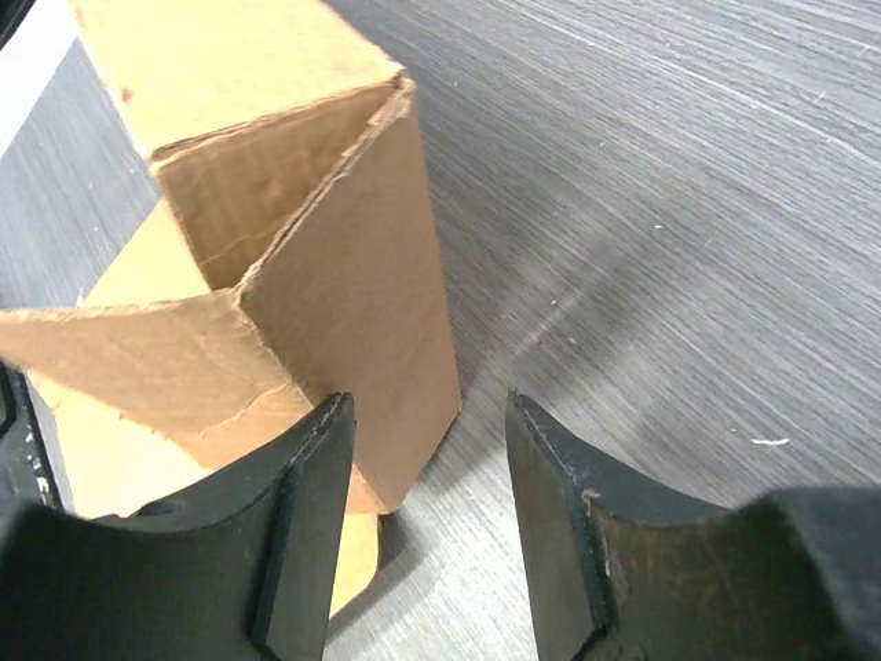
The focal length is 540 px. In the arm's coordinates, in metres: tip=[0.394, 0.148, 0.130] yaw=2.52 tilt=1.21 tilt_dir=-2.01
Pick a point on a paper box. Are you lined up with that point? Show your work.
Paper box: pixel (273, 123)
Going straight down, the gripper lands at: (540, 441)
Offset right in the image ≈ -0.003 m
Offset up in the image ≈ 0.048 m
Image right, in the arm's axes = (cos(yaw), sin(yaw)) = (cos(2.52), sin(2.52)) = (-0.813, 0.582)
Image up, in the arm's axes = (-sin(yaw), cos(yaw)) = (-0.582, -0.813)
Move = offset right * image right + offset up * image up = -0.003 * (-0.813, 0.582) + 0.048 * (-0.582, -0.813) = (-0.025, -0.041) m
Target = tip + move = (0.394, 0.148) + (-0.025, -0.041) = (0.369, 0.107) m
Length of the move = sqrt((-0.025)^2 + (-0.041)^2) = 0.048 m
Lined up (within 0.02 m)? 0.048 >= 0.02, so no
